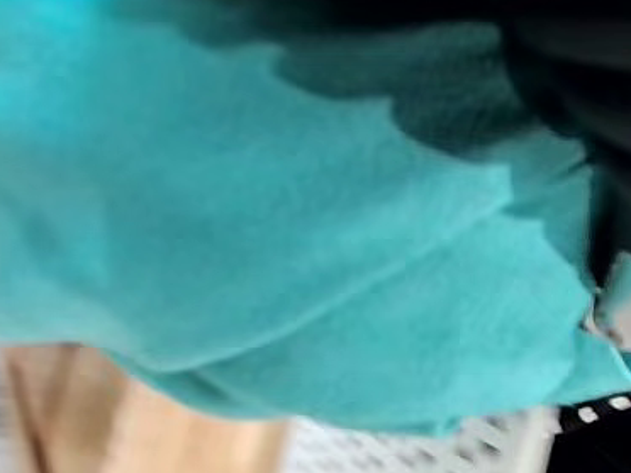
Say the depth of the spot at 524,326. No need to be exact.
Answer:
I'd say 4 inches.
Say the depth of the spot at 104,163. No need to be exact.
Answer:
I'd say 4 inches.
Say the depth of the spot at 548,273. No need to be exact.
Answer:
I'd say 4 inches.
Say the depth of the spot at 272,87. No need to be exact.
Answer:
I'd say 4 inches.
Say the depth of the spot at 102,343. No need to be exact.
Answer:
I'd say 5 inches.
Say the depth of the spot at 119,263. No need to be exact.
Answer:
I'd say 4 inches.
